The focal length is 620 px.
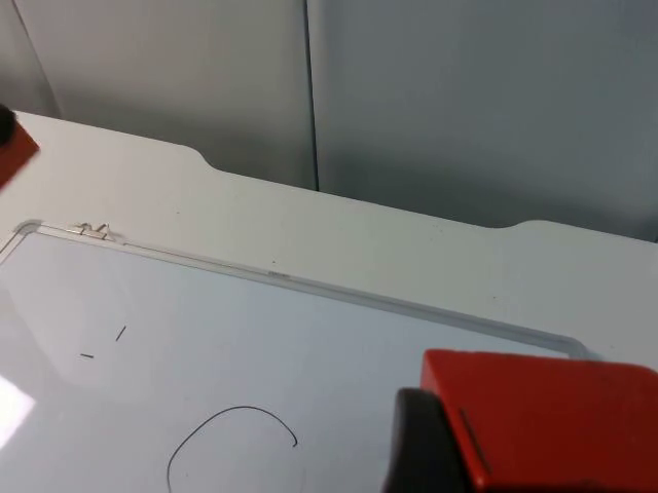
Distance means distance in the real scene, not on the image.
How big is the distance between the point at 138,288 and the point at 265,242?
0.139 meters

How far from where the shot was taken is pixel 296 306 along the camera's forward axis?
1.985ft

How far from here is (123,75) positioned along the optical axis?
31.35 inches

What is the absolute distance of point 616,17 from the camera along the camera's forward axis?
0.527 metres

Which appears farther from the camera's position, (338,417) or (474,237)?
(474,237)

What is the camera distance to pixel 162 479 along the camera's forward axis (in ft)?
1.617

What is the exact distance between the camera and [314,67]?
67.4cm

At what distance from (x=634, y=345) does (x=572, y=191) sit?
0.604 feet

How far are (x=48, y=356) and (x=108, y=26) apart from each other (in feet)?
1.315

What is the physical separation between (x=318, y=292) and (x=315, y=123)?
0.226 meters

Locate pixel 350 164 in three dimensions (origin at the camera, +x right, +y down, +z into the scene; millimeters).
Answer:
(26, -122, 763)

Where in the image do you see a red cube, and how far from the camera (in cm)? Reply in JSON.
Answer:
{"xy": [545, 422], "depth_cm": 11.1}

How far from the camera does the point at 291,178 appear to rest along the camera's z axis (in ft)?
2.697

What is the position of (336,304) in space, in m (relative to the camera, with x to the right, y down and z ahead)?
(0.008, 0.039, 0.606)

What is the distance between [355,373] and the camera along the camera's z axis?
0.553m

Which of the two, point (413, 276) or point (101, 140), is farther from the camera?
point (101, 140)

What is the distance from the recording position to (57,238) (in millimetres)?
675

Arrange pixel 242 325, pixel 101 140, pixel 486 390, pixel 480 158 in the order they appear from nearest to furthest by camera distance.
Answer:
pixel 486 390 → pixel 242 325 → pixel 480 158 → pixel 101 140
